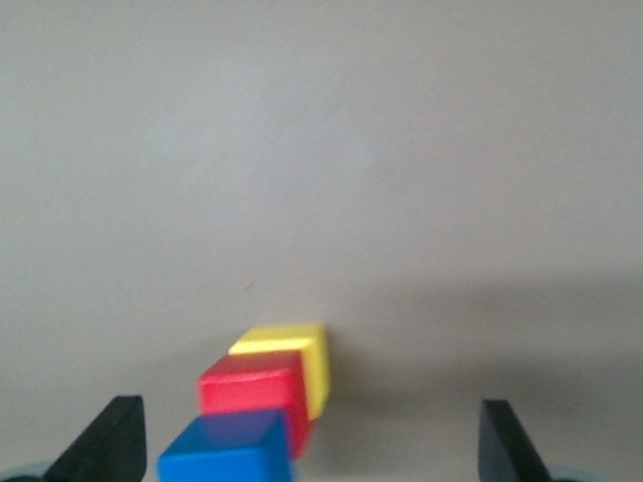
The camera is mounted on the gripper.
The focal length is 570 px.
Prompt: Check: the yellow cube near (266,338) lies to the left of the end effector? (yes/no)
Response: yes

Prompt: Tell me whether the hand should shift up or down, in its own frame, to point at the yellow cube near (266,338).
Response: Shift down.

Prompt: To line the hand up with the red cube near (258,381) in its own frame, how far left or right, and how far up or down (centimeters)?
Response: The gripper should go 3.8 cm to the left and 4.4 cm down.

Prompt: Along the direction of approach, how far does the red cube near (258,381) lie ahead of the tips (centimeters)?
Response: 12.3 cm from the fingertips.

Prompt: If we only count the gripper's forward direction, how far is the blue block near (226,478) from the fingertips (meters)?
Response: Looks like 0.074 m.

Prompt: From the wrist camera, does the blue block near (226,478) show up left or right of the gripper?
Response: Left, as far as I can tell.

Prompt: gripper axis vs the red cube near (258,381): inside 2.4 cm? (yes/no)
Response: no

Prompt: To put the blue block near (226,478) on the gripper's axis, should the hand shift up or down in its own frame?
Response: It's down.

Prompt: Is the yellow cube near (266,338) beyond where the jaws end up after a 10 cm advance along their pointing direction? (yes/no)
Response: yes

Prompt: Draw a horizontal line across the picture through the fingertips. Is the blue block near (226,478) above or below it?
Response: In the picture, the blue block near (226,478) is below the fingertips.

